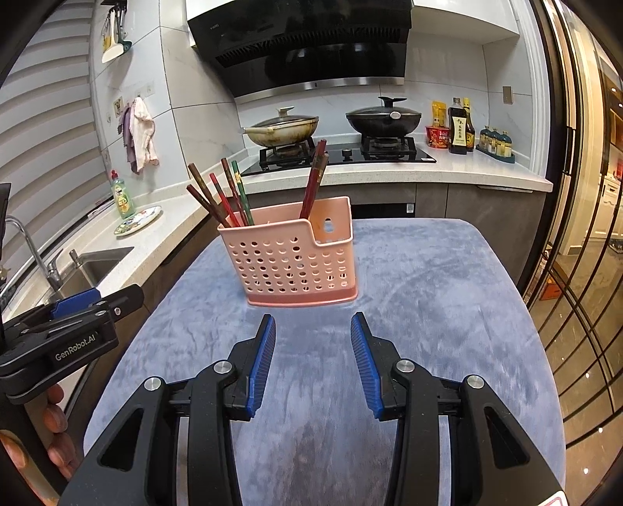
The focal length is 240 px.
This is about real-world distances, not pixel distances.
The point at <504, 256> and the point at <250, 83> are 1.465 m apart.
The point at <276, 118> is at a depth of 0.877 m.
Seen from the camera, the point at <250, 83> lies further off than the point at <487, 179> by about 0.315 m.
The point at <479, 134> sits 1.002 m from the camera.
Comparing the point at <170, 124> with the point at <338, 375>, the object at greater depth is the point at <170, 124>.
